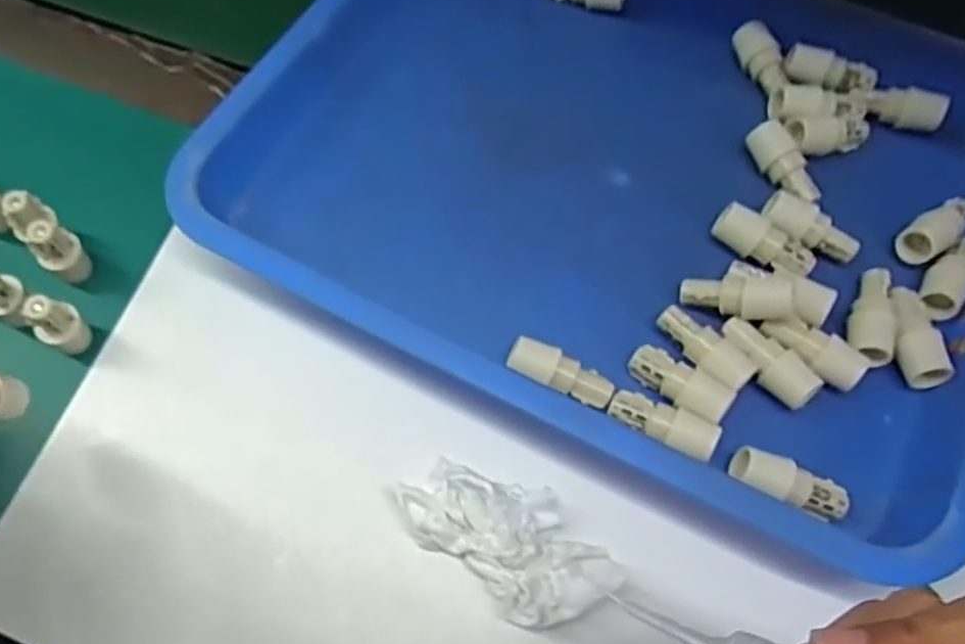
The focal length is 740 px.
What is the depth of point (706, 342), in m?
0.377
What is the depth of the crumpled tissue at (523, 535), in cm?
36.8
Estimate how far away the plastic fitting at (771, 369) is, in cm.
38.4
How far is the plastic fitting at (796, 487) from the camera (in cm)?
35.7
